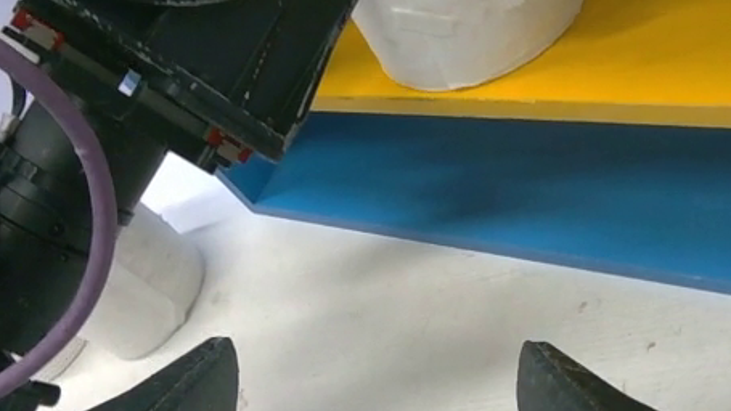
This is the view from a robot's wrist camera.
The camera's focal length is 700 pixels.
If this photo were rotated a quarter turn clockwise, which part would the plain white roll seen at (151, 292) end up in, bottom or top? top
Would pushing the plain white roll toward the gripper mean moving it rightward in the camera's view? yes
